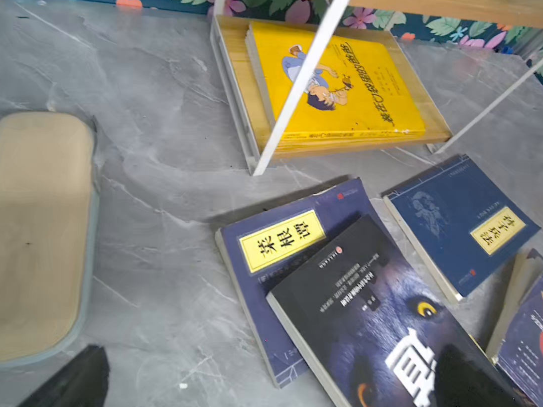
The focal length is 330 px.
If a sideways scanning beam hits the navy book at (467, 227) after the yellow book at (357, 101), is it travelling toward the right or left?
1) left
2) right
Answer: 2
Would pulling the beige case at (21, 288) to the left bring it closer to the centre of the photo?
1) no
2) yes
Answer: 1
If the gripper ignored the item closer to the image's bottom edge, which of the yellow book at (357, 101) or the navy book at (467, 227) would it pick?
1) the navy book
2) the yellow book
Answer: 2
If I add a logo on one half, which half makes it overlap the beige case at (21, 288), left or right?
1) left
2) right
Answer: 1
Suppose the yellow book at (357, 101) gets towed away from the navy book at (467, 227). Which side of the yellow book at (357, 101) is at the front, left or right?
1) right
2) left
Answer: 2
